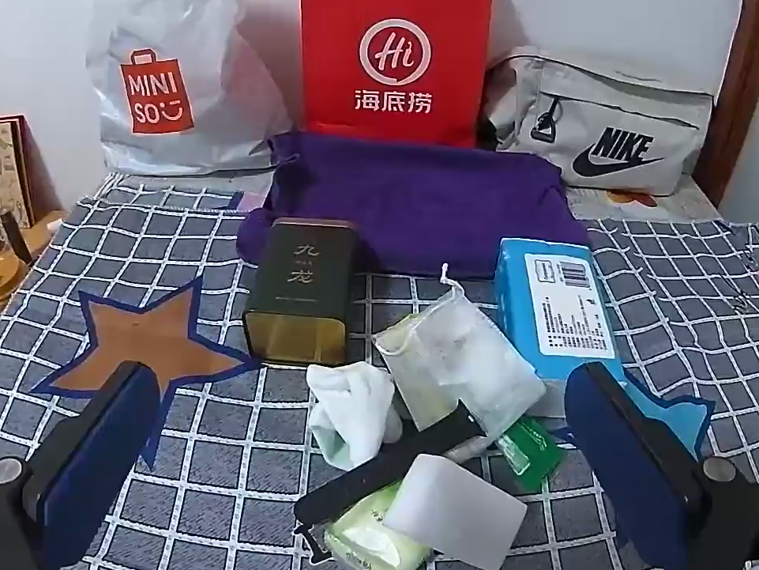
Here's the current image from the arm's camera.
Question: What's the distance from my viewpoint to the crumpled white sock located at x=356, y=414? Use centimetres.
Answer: approximately 30.1 centimetres

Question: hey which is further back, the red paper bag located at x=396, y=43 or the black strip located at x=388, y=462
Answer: the red paper bag

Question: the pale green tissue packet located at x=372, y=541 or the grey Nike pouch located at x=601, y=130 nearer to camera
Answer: the pale green tissue packet

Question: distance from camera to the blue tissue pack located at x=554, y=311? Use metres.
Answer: approximately 0.363 metres

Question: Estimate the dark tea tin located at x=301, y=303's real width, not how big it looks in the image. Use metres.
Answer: approximately 0.079 metres

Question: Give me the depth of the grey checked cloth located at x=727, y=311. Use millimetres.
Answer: approximately 428 millimetres

